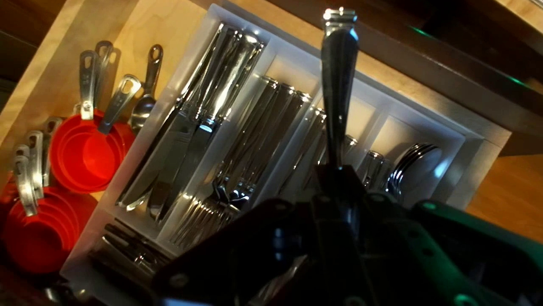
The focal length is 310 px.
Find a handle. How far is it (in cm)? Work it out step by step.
Position in the image: (123, 94)
Opposite edges: (98, 130), (135, 77)
Apparent size = √((135 − 98)² + (130 − 77)²) = 65 px
Physical size ≈ 7.1 cm
Depth = focal length × physical size / apparent size = 310 × 7.1 / 65 = 33.9 cm
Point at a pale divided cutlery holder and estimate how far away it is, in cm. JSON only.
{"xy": [391, 122], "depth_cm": 33.8}
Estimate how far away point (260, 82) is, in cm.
35.5
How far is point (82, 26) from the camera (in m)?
0.331
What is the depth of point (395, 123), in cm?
33.7
